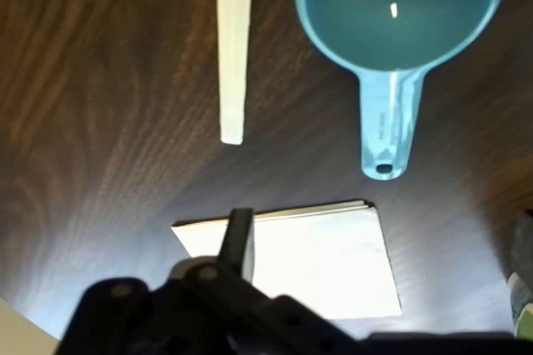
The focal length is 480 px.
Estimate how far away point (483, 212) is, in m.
0.27
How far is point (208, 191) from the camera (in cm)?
27.2
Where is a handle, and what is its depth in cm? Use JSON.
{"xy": [391, 89], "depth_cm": 18.2}
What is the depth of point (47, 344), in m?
1.11
